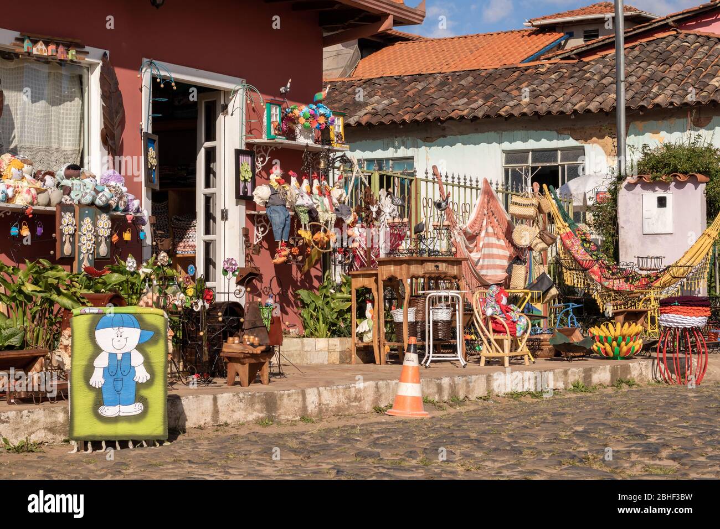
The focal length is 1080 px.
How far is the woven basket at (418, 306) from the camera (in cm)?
1225.8
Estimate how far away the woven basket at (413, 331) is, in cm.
1228.1
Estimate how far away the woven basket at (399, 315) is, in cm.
1220.3
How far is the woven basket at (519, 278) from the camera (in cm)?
1444.5
